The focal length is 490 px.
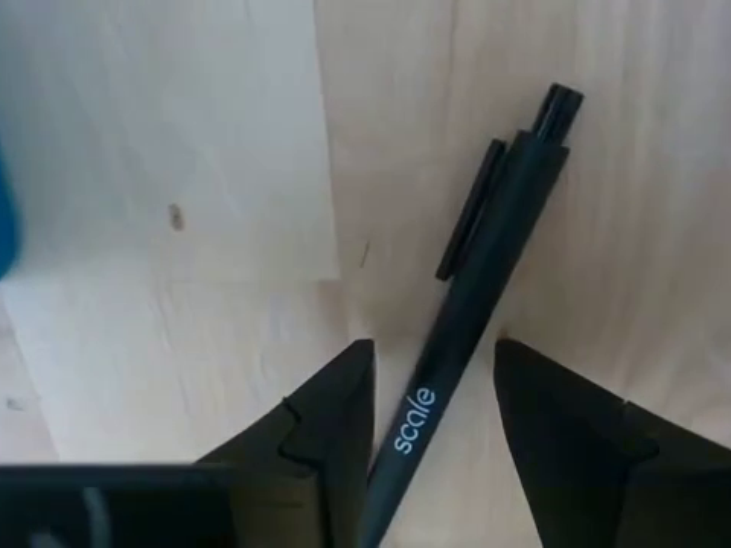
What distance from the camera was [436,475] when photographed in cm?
12.2

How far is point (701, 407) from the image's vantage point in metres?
0.101

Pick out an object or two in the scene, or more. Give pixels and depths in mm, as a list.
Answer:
- black pen (475, 289): 99 mm

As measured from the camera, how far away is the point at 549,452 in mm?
78

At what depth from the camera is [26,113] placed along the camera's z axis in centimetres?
11.5

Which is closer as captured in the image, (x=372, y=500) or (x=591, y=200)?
(x=591, y=200)

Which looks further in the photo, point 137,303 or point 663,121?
point 137,303

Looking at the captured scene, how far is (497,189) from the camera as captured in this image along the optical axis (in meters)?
0.094

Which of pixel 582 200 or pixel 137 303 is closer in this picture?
pixel 582 200

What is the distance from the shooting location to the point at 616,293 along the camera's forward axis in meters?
0.097

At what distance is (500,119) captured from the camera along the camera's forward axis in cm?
9.1

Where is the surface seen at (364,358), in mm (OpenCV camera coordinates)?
(0, 16, 94)

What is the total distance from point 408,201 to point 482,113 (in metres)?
0.022

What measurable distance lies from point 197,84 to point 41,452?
0.404ft

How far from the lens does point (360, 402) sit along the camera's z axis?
8.2 centimetres

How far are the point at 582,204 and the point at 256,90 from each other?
6.8 cm

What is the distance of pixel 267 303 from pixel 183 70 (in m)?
0.052

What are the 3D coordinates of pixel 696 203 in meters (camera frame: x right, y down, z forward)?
(0.062, -0.013, 0.088)
